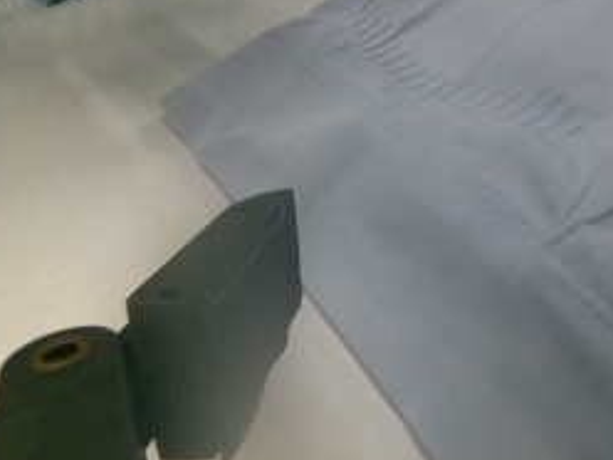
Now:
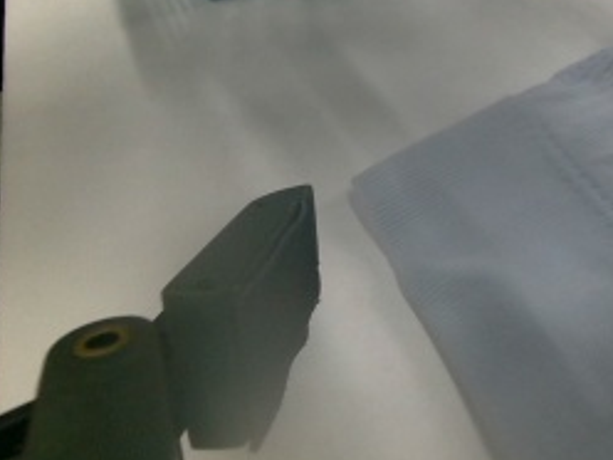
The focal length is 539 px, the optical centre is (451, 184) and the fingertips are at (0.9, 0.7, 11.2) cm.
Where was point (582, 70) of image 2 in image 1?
[329, 2]
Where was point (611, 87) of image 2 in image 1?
[343, 9]
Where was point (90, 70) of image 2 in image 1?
out of view
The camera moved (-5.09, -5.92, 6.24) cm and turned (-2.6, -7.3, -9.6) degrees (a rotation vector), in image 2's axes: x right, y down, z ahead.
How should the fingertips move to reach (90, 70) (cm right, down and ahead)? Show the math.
Same point in image 1: out of view, so can't triangulate
Estimated depth ≈ 22.7 cm
Right of the camera ≈ -15.4 cm
Down from the camera ≈ -4.9 cm
Offset = (right, down, depth) - fingertips = (-15.4, -4.9, 22.7) - (0.9, 0.7, 11.2) = (-16.3, -5.6, 11.5) cm
Between the fingers? no
